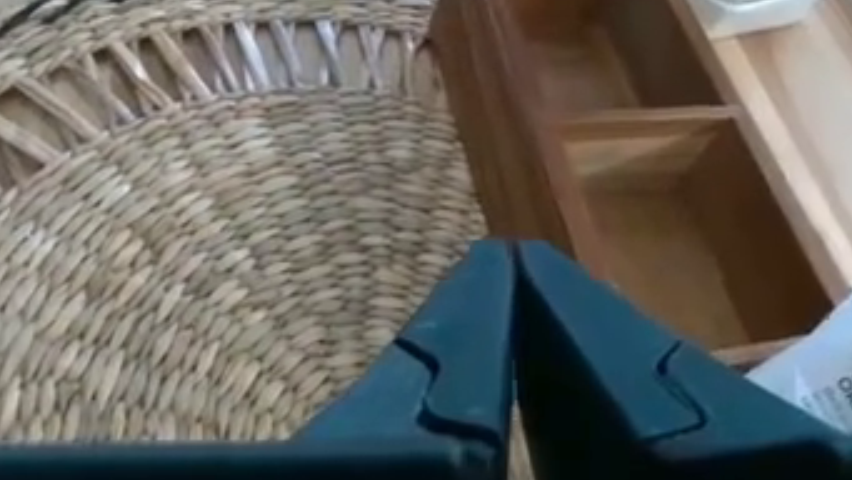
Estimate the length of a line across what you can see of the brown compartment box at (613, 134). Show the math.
Actual size ≈ 8.6 cm
Opposite edges: (481, 200), (721, 82)
Size in the image = √((721 − 481)² + (200 − 82)²) = 267 px
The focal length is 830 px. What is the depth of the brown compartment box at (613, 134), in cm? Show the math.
Distance from the camera = focal length × actual size / size in the image = 830 × 8.6 / 267 = 26.7 cm
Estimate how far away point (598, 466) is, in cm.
7.1
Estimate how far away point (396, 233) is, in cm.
25.5
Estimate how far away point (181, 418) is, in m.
0.21
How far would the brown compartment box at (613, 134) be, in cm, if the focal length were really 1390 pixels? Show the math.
Distance from the camera = focal length × actual size / size in the image = 1390 × 8.6 / 267 = 44.8 cm
